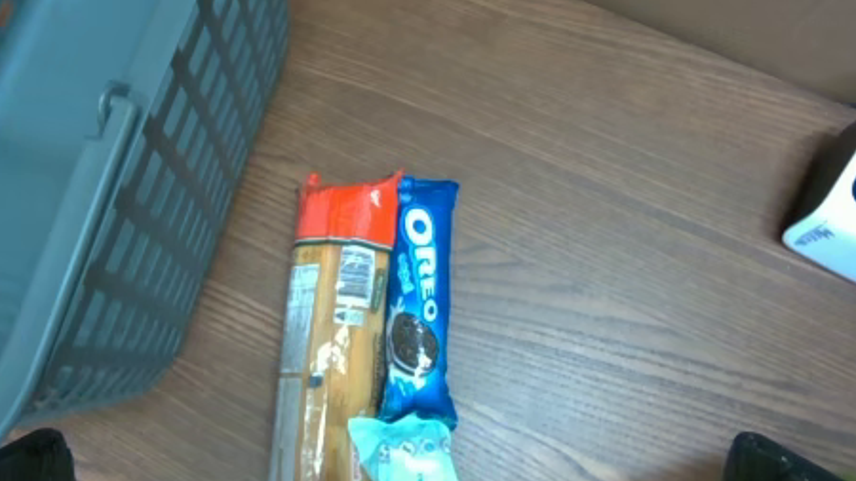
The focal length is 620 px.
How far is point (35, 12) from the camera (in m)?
0.542
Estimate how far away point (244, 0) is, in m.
0.355
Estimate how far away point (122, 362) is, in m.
0.344
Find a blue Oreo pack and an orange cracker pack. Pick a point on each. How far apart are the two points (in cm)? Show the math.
Blue Oreo pack: at (417, 291), depth ≈ 46.3 cm
Orange cracker pack: at (330, 388), depth ≈ 43.0 cm
Gap in the image plane ≈ 9.0 cm
Depth gap = 46.3 − 43.0 = 3.3 cm
Distance = √(gap in the image plane² + depth gap²) = √(9.0² + 3.3²) = 9.6 cm
